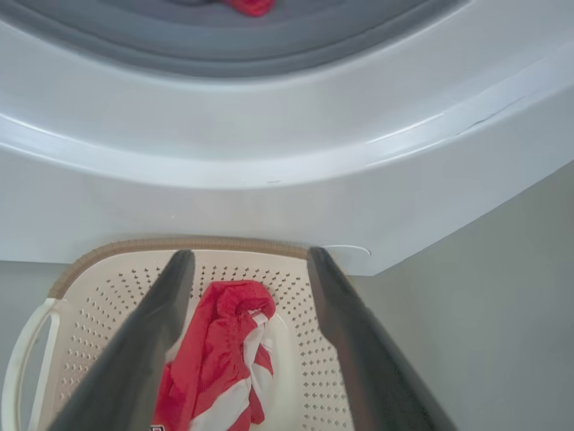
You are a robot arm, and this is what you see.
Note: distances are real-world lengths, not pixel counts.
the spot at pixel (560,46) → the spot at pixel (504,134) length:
6.5 centimeters
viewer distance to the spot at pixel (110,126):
19.2 centimeters
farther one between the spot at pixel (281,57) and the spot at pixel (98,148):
the spot at pixel (98,148)
